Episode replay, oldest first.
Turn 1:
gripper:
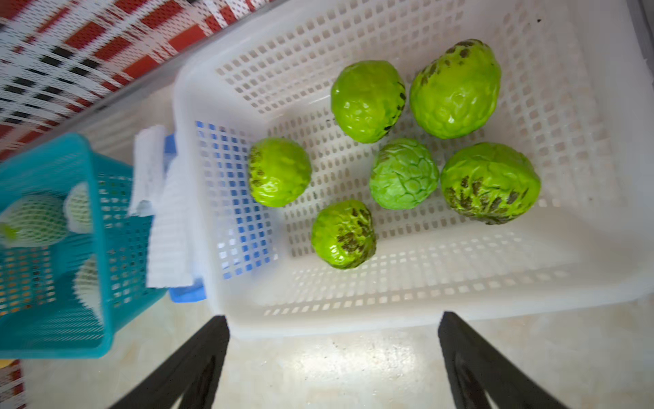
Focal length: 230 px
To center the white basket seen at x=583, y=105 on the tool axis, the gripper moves 0.174 meters right and 0.072 meters up.
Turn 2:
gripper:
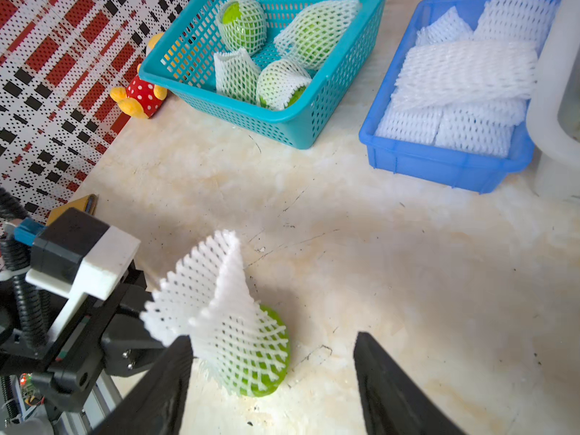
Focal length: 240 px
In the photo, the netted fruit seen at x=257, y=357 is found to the left of the gripper.
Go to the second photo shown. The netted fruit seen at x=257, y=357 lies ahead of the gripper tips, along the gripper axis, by 0.072 meters.
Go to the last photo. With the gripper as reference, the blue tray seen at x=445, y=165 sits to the right.
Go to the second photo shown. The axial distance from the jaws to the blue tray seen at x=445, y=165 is 0.163 meters.
